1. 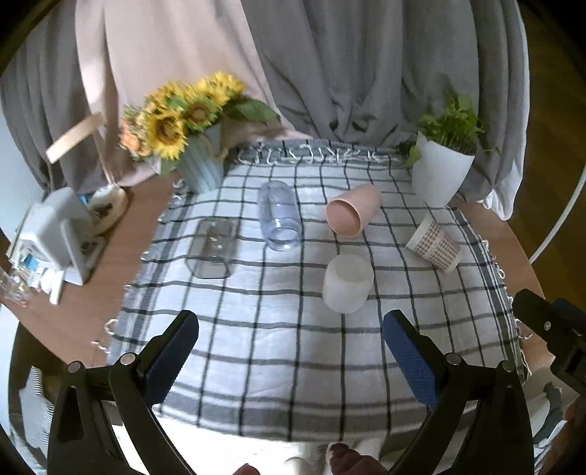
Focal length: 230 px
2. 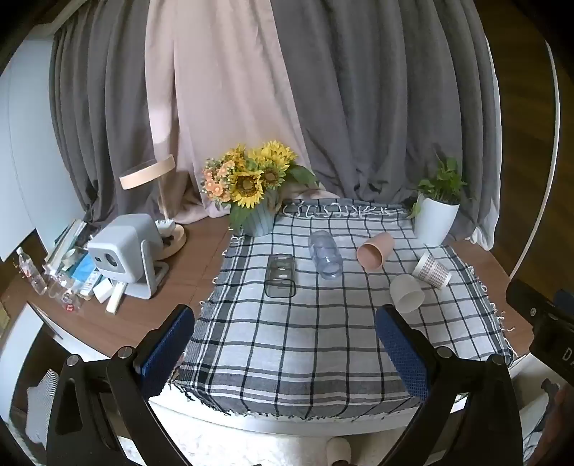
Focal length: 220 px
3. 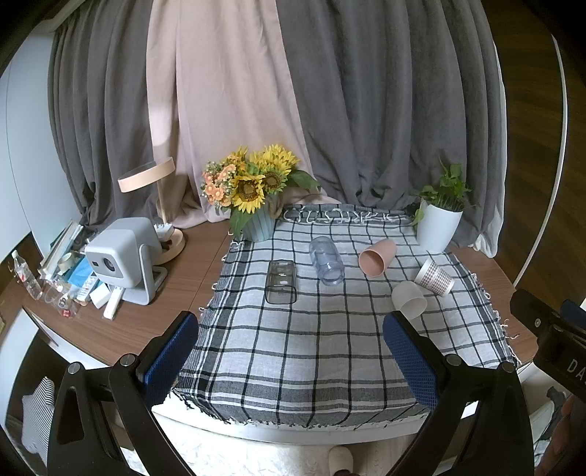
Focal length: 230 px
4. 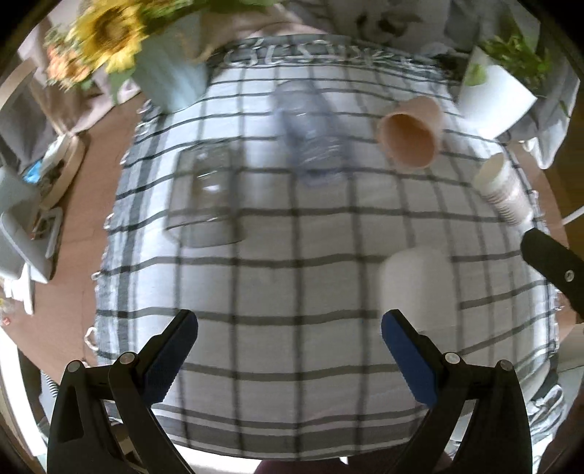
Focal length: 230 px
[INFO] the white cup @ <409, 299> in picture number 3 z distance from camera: 39 cm.
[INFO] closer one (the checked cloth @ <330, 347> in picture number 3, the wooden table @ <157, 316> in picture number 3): The checked cloth.
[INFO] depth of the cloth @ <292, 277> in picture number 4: 20 cm.
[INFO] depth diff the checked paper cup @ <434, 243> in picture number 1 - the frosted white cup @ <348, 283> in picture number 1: 5 cm.
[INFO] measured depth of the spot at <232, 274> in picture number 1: 35 cm.
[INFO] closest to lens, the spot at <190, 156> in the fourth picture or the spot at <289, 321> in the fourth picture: The spot at <289, 321> in the fourth picture.
